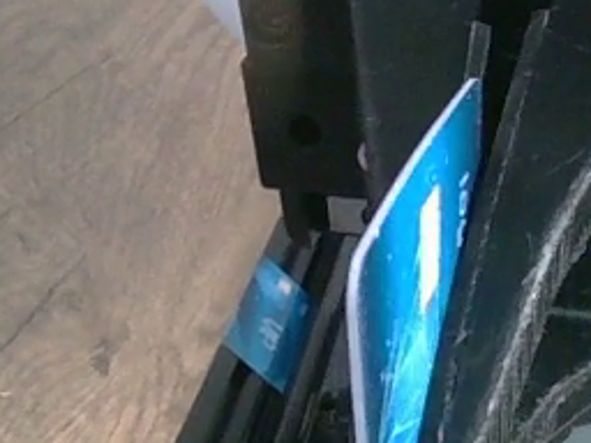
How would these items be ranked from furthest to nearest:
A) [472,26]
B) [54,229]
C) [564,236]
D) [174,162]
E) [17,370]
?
[174,162], [54,229], [17,370], [472,26], [564,236]

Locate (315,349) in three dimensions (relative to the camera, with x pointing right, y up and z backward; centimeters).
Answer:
(1.1, -6.9, -48.7)

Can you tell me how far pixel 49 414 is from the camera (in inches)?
13.55

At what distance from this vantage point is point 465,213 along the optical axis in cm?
10.7

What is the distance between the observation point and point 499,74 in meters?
0.128

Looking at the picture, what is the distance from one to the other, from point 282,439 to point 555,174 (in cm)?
33.9

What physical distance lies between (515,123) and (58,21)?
42.1cm

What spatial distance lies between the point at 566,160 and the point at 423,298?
0.030m

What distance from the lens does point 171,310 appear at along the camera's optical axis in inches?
16.76

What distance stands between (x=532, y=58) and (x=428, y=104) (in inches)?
0.58

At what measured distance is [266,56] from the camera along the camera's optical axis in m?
0.160

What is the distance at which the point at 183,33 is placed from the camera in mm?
581

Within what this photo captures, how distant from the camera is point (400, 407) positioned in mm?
85

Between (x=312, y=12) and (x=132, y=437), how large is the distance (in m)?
0.255

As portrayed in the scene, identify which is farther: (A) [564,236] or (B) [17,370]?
(B) [17,370]

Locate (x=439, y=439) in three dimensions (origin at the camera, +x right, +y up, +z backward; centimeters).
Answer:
(1.5, -2.2, -8.9)

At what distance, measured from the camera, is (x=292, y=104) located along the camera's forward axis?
6.43 inches

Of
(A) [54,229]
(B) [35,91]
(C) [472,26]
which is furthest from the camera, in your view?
(B) [35,91]

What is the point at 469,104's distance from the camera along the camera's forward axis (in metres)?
0.105

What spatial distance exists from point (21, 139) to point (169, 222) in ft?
0.266

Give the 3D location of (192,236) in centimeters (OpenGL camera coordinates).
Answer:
(-5.1, -0.9, -47.1)

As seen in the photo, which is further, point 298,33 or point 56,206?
point 56,206
